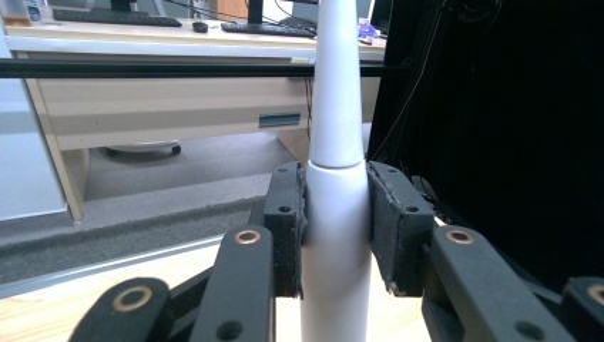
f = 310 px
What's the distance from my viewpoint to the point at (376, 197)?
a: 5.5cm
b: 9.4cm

b

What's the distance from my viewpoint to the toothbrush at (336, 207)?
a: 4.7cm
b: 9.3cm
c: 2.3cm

b

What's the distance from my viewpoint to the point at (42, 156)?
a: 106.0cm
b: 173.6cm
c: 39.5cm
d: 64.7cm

a

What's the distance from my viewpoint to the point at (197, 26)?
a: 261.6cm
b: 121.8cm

b

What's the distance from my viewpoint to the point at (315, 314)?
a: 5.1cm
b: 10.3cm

b

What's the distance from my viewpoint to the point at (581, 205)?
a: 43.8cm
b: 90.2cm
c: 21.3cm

b

